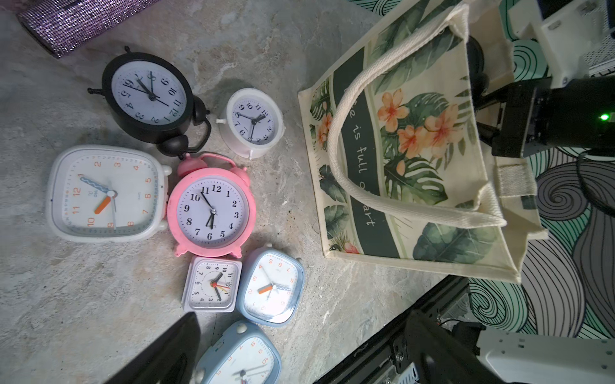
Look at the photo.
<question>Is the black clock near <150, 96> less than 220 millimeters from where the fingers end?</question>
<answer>No</answer>
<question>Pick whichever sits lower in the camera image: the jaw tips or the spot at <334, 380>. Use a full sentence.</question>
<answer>The spot at <334, 380> is lower in the camera image.</answer>
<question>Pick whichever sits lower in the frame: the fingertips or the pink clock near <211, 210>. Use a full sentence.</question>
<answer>In the frame, the fingertips appear lower than the pink clock near <211, 210>.</answer>
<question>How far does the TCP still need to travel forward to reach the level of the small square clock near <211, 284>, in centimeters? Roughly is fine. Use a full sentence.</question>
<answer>The fingertips would draw level with the small square clock near <211, 284> after a forward move of 13 centimeters.</answer>
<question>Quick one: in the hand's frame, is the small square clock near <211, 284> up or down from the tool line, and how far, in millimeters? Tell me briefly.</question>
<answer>Move 128 millimeters down.</answer>
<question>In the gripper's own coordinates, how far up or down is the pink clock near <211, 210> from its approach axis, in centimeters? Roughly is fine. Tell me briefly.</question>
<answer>The gripper should go 5 centimeters down.</answer>
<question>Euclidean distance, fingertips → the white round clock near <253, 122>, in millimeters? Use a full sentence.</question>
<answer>The gap between the jaw tips and the white round clock near <253, 122> is about 281 millimeters.</answer>
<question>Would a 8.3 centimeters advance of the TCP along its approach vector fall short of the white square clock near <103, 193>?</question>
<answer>Yes</answer>
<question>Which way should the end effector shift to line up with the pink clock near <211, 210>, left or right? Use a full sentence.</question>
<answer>To reach the pink clock near <211, 210>, the hand has to go left.</answer>
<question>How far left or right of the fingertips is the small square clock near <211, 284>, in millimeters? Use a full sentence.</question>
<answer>To be in line with the small square clock near <211, 284>, the fingertips should slide 116 millimeters left.</answer>
